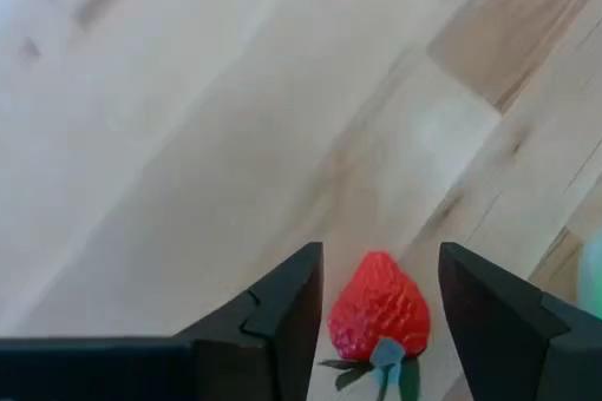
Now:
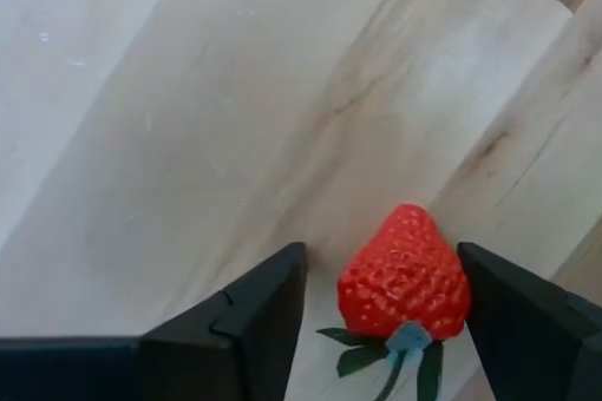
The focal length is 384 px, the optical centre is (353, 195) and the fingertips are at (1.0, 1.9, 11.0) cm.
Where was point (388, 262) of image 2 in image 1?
[362, 297]
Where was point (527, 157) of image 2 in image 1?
[475, 219]
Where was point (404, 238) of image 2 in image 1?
[372, 278]
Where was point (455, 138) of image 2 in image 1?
[420, 203]
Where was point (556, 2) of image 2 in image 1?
[491, 108]
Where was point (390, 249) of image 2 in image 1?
[363, 287]
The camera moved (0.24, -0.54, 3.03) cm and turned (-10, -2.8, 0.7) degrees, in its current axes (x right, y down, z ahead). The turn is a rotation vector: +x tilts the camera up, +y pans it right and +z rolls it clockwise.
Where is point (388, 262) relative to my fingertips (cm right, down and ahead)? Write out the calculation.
In image 1: (362, 297)
Lens distortion: small
Without the rotation = (362, 297) rotated by (10, 2.8, -0.7) degrees = (381, 228)
Disparity in y = 228 − 262 = -34 px
Pixels from centre = 228 − 195 = 33 px
Depth = (focal length × move down − pixels from centre × move ahead) ÷ disparity = (384 × (-0.54) − 33 × 3.03) ÷ (-34) = (-207.36 − 99.99) ÷ (-34) = -307.35 ÷ (-34) = 9.0 cm
Right of the camera = (x − centre x) × depth ÷ focal length = (388 − 353) × 9.0 ÷ 384 = 0.8 cm
Down from the camera = (y − centre y) × depth ÷ focal length = (262 − 195) × 9.0 ÷ 384 = 1.6 cm
From the fingertips = (right, down, depth) − fingertips = (0.8, 1.6, 9.0) − (1.0, 1.9, 11.0) = (-0.2, -0.3, -2.0) cm
Would the fingertips close on that exact spot? yes
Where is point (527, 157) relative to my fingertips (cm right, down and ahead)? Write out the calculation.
In image 1: (475, 219)
Lens distortion: small
Without the rotation = (475, 219) rotated by (10, 2.8, -0.7) degrees = (497, 150)
Disparity in x = 497 − 527 = -30 px
Pixels from centre = 497 − 353 = 144 px
Depth = (focal length × move right − pixels from centre × move ahead) ÷ disparity = (384 × 0.24 − 144 × 3.03) ÷ (-30) = (92.16 − 436.32) ÷ (-30) = -344.16 ÷ (-30) = 11.5 cm
Right of the camera = (x − centre x) × depth ÷ focal length = (527 − 353) × 11.5 ÷ 384 = 5.2 cm
Down from the camera = (y − centre y) × depth ÷ focal length = (157 − 195) × 11.5 ÷ 384 = -1.1 cm
From the fingertips = (right, down, depth) − fingertips = (5.2, -1.1, 11.5) − (1.0, 1.9, 11.0) = (4.2, -3.0, 0.5) cm
Would the fingertips close on that exact spot? no
